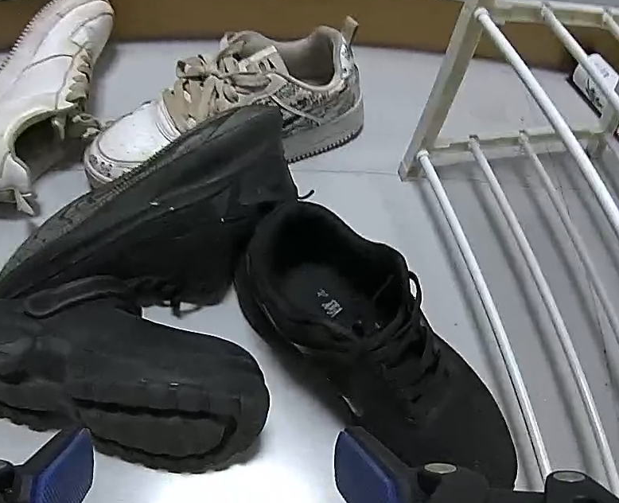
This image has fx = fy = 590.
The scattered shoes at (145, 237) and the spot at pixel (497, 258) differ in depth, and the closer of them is the scattered shoes at (145, 237).
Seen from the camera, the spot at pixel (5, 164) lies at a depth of 50.3 cm.
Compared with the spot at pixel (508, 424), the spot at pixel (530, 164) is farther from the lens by 16.8 cm.
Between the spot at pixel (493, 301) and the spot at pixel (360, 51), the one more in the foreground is the spot at pixel (493, 301).
